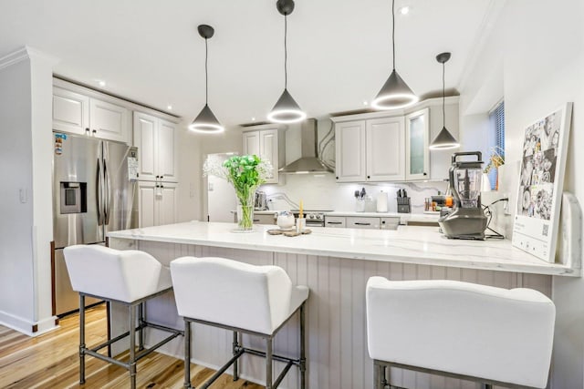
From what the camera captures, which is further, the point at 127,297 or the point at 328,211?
the point at 328,211

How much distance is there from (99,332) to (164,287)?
1306 mm

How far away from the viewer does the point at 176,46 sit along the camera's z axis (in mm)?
2398

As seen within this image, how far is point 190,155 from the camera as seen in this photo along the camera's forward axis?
16.8 feet

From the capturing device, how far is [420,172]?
375 centimetres

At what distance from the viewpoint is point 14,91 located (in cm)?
261

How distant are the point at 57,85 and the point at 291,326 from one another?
3.25m

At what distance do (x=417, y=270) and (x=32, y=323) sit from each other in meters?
3.13

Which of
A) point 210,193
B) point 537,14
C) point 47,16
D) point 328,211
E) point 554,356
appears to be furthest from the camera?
point 210,193

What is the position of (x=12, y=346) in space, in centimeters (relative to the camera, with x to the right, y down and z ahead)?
(-223, 121, 229)

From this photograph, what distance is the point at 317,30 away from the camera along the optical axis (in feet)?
7.18

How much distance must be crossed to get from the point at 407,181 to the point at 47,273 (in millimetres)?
4089

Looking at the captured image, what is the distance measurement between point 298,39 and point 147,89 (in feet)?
6.67

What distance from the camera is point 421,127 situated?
3730 millimetres

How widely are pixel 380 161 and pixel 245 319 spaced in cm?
328

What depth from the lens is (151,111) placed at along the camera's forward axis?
4000 mm

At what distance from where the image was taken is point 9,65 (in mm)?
2611

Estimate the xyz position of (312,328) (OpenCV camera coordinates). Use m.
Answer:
(0.12, 0.76, 1.63)

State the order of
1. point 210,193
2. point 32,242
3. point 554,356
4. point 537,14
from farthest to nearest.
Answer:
point 210,193, point 32,242, point 537,14, point 554,356

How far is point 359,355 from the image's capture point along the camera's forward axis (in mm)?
1525

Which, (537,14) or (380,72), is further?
(380,72)

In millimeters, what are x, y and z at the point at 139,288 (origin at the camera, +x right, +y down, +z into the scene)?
(-865, 532, 1628)

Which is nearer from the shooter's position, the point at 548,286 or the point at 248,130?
the point at 548,286
